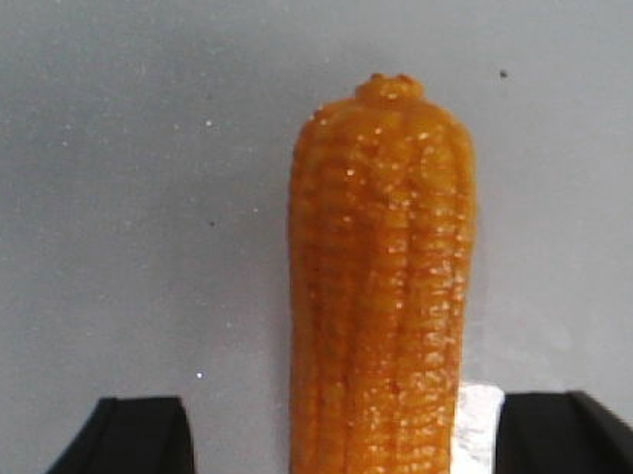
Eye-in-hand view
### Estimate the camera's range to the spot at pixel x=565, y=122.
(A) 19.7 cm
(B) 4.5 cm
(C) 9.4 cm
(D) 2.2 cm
A

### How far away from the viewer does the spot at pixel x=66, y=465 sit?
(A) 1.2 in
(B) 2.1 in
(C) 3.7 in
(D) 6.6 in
C

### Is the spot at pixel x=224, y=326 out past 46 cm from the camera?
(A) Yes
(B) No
B

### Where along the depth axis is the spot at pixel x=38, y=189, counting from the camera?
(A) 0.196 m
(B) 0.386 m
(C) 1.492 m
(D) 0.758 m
A

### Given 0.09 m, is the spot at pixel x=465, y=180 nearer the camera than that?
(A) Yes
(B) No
B

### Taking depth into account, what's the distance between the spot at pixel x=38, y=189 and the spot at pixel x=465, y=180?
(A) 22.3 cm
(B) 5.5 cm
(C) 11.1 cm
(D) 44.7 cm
C

